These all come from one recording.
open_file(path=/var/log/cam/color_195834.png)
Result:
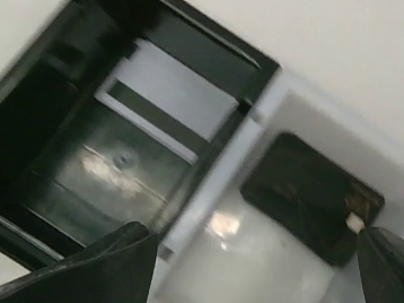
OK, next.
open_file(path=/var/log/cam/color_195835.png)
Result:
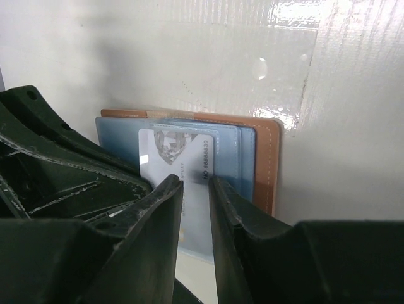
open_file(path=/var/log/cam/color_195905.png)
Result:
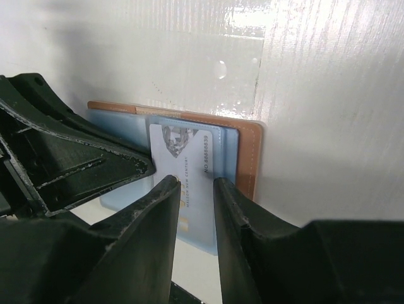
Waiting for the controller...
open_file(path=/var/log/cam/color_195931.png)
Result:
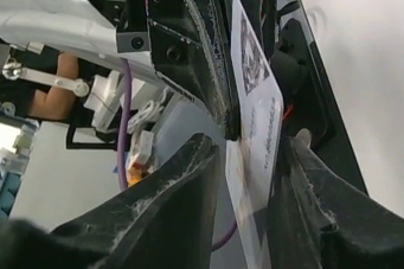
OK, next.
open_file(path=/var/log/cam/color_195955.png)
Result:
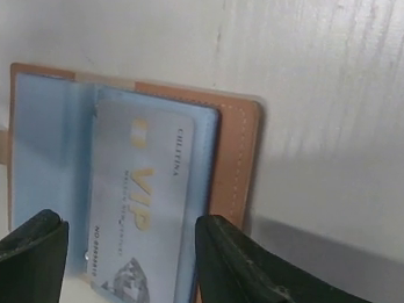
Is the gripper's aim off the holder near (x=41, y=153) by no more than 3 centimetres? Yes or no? No
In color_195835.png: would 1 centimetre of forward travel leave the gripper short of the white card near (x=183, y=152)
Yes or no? Yes
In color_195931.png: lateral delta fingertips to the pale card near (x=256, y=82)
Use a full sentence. Compared with the fingertips, the pale card near (x=256, y=82) sits off to the side by 0.3 centimetres to the right.
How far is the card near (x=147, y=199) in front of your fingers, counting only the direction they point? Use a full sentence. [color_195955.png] The card near (x=147, y=199) lies ahead of the gripper tips, along the gripper axis, by 2.8 centimetres.
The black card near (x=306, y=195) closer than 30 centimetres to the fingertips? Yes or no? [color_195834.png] Yes
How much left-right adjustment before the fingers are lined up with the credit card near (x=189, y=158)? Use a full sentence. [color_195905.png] The side offset from the fingertips to the credit card near (x=189, y=158) works out to 0.6 centimetres to the left.
